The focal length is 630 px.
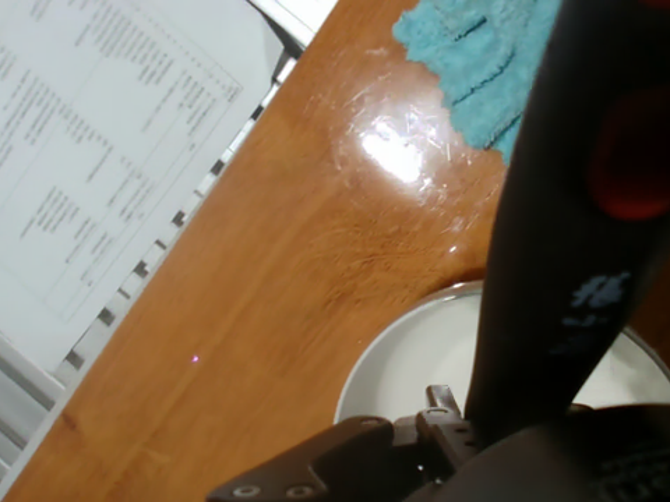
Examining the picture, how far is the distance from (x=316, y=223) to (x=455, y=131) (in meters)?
0.10

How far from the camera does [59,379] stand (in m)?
0.48

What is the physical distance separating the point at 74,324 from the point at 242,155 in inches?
7.05

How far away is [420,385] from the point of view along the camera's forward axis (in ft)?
1.27

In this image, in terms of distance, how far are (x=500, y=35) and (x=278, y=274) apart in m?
0.20

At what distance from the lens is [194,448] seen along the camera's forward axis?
456 millimetres

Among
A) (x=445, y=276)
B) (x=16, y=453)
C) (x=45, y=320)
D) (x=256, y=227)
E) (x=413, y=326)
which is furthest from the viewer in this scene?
(x=16, y=453)

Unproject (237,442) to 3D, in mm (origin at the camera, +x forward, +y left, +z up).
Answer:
(446, 67, -134)

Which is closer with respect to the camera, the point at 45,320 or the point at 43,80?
the point at 43,80

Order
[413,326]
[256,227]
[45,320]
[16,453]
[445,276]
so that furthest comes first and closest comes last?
[16,453], [45,320], [256,227], [445,276], [413,326]

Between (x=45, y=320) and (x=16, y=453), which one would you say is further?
(x=16, y=453)

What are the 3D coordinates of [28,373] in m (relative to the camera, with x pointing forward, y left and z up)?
(0.482, 0.225, -0.090)

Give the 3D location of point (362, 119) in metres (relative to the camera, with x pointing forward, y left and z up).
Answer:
(0.381, -0.017, 0.080)

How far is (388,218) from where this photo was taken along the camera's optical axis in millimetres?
388

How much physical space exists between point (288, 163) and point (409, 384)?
156 millimetres

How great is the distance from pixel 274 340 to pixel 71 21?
0.803 feet

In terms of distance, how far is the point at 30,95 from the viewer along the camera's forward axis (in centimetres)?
43.8

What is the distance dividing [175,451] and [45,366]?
0.12 m

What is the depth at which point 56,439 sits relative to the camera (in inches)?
19.15

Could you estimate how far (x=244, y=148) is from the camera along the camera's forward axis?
0.40 m

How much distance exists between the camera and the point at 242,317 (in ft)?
1.40

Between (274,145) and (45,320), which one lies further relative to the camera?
(45,320)

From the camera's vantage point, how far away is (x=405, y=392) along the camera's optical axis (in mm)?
384
